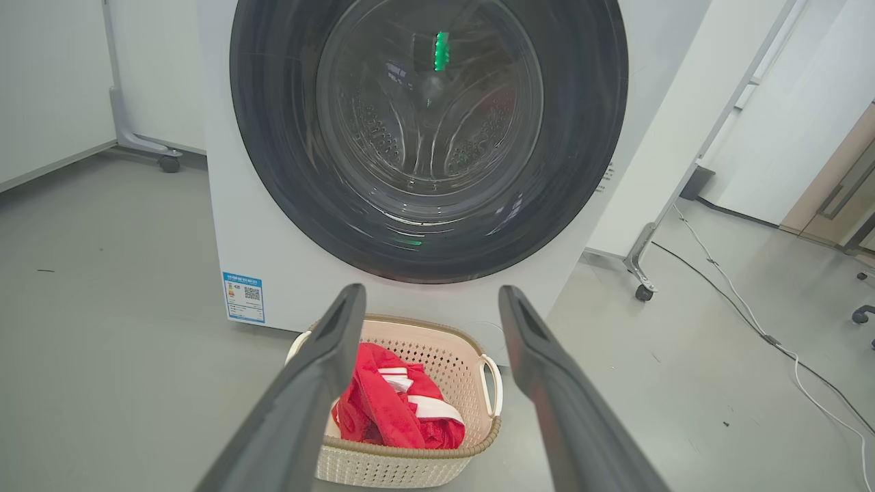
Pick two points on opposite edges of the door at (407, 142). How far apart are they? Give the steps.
True size ~ 47.7 cm
Endpoints: (243, 142), (616, 142)
Size in pixels = 616 - 243 = 373 px
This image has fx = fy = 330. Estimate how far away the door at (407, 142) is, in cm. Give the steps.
Depth = focal length * true size / size in pixels = 330 * 47.7 / 373 = 42.2 cm
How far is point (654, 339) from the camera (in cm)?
100.0
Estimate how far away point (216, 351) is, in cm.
59.5
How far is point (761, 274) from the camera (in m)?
1.80
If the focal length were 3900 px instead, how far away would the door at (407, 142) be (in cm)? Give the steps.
Depth = focal length * true size / size in pixels = 3900 * 47.7 / 373 = 498.7 cm
